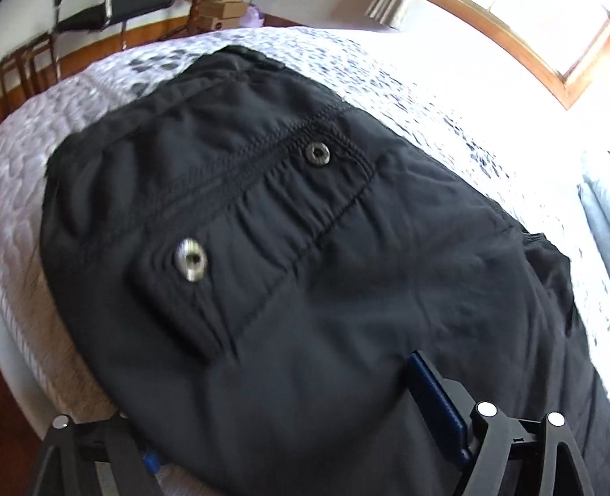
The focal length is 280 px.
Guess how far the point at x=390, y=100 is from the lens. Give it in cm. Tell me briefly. Maybe 35.9 cm.
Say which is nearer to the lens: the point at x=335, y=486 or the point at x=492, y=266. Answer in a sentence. That's the point at x=335, y=486.
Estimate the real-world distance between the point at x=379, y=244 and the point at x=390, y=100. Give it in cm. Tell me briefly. Somewhere around 33.1 cm.
